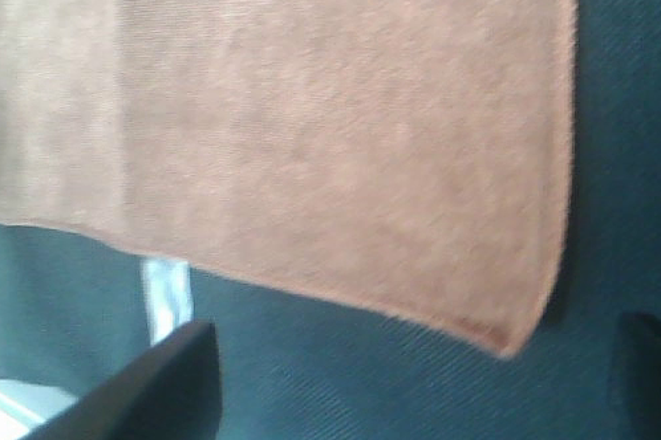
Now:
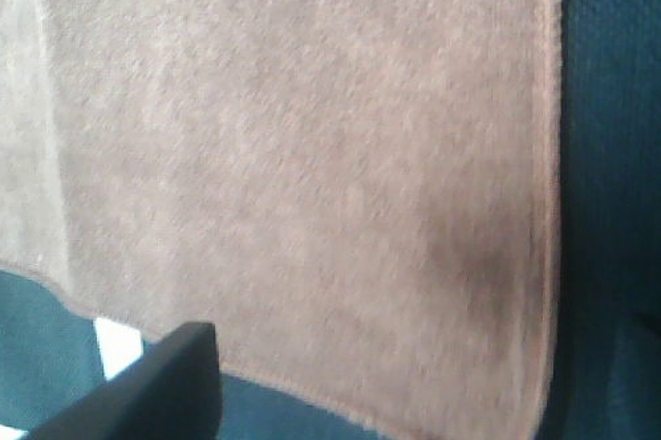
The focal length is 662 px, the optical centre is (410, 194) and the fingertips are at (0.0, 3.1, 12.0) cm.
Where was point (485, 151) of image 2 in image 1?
[514, 87]
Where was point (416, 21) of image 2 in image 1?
out of view
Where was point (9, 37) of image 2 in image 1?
[68, 13]
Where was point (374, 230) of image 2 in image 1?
[418, 158]
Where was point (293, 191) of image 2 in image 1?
[347, 131]
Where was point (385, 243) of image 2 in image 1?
[427, 167]
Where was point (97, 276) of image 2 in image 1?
[150, 218]
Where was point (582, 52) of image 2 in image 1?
[594, 9]
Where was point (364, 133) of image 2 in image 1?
[413, 80]
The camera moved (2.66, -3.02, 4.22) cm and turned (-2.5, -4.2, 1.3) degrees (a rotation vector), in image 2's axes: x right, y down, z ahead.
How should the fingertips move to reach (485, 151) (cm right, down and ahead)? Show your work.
In image 1: (514, 87)
Lens distortion: small
With the camera's turn undone = (514, 87) rotated by (2.5, 4.2, -1.3) degrees = (563, 52)
Disparity in y = 52 − 151 = -99 px
Pixels from centre = 52 − 194 = -142 px
Depth = (focal length × move down − pixels from centre × move ahead) ÷ disparity = (662 × (-3.02) − (-142) × 4.22) ÷ (-99) = (-1999.24 − (-599.24)) ÷ (-99) = -1400 ÷ (-99) = 14.1 cm
Right of the camera = (x − centre x) × depth ÷ focal length = (485 − 410) × 14.1 ÷ 662 = 1.6 cm
Down from the camera = (y − centre y) × depth ÷ focal length = (151 − 194) × 14.1 ÷ 662 = -0.9 cm
Offset = (right, down, depth) − fingertips = (1.6, -0.9, 14.1) − (0.0, 3.1, 12.0) = (1.6, -4.0, 2.1) cm
If I closed now, would that point be between the fingertips? no
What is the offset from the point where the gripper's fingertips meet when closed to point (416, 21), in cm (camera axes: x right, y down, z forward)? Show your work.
In image 1: out of view, so can't triangulate
Depth ≈ 14.7 cm
Right of the camera = (x − centre x) × depth ÷ focal length = (416 − 410) × 14.7 ÷ 662 = 0.1 cm
Down from the camera = (y − centre y) × depth ÷ focal length = (21 − 194) × 14.7 ÷ 662 = -3.8 cm
Offset = (right, down, depth) − fingertips = (0.1, -3.8, 14.7) − (0.0, 3.1, 12.0) = (0.1, -6.9, 2.7) cm
If I closed now, would that point be between the fingertips? no
